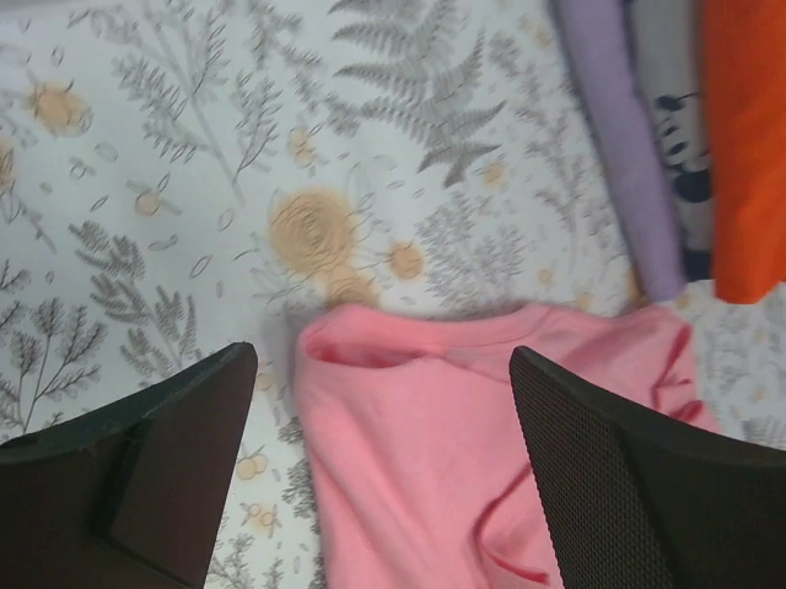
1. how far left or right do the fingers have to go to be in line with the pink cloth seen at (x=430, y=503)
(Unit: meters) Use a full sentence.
Relative to the jaws, the side-to-side position of the pink cloth seen at (x=430, y=503) is 0.030 meters right.
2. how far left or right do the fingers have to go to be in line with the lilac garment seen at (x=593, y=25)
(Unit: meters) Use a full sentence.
Relative to the jaws, the side-to-side position of the lilac garment seen at (x=593, y=25) is 0.131 meters right.
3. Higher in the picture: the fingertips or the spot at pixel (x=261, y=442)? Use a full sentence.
The fingertips are higher in the picture.
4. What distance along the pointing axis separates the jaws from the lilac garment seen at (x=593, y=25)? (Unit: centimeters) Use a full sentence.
Along where the gripper points, the separation between its tips and the lilac garment seen at (x=593, y=25) is 24.0 centimeters.
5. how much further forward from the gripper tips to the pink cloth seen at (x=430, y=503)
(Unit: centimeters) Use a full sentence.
Moving straight along its axis, the tool tip reaches the level of the pink cloth seen at (x=430, y=503) after 0.8 centimeters.
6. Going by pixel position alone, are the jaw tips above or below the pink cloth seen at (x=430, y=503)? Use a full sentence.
The jaw tips appear above the pink cloth seen at (x=430, y=503) in the photo.
